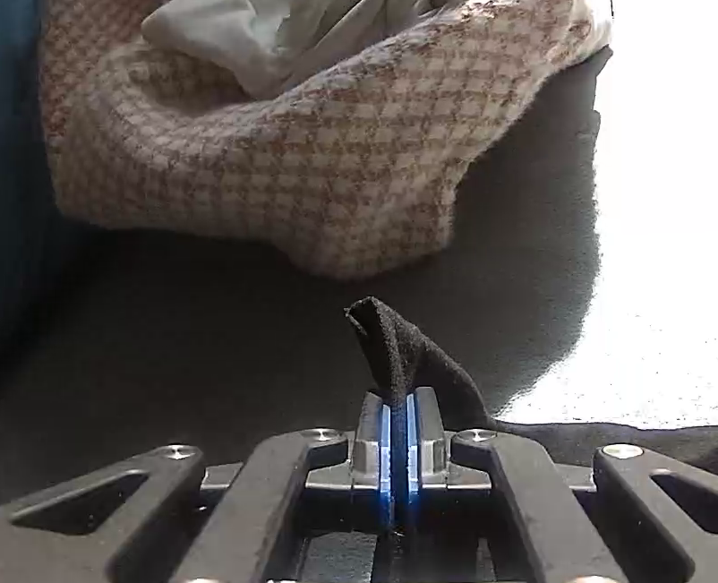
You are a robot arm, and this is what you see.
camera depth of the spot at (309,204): 0.323 m
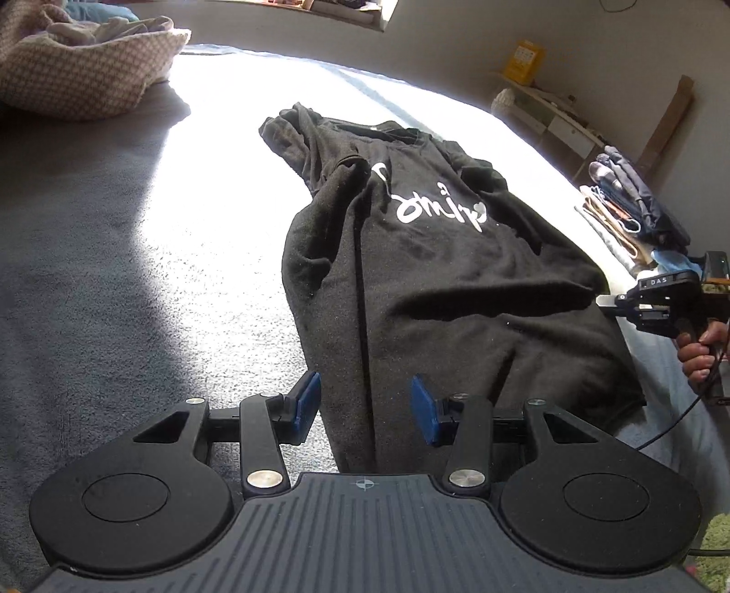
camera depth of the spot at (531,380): 0.259 m
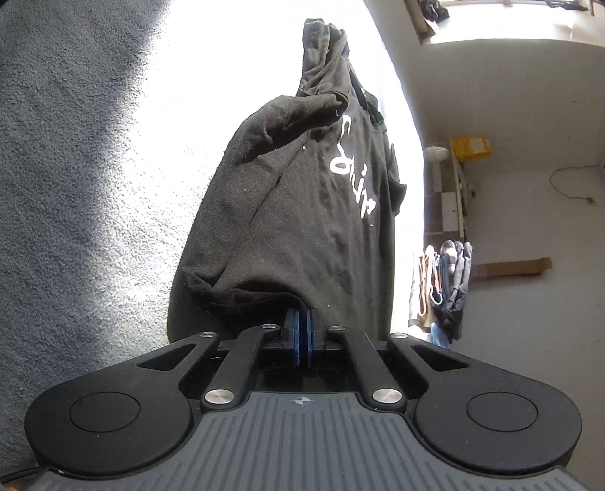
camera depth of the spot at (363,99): 0.447 m
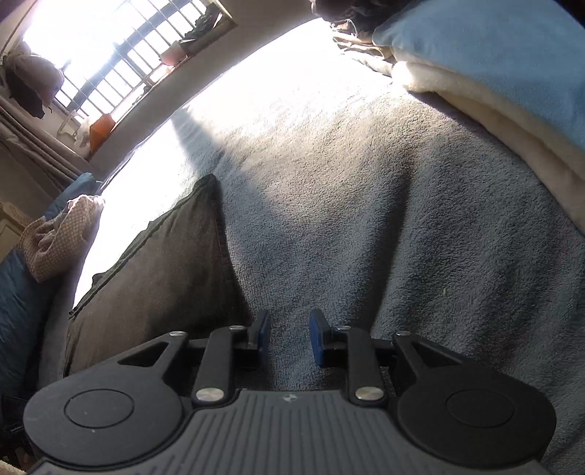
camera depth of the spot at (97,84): 1.641 m
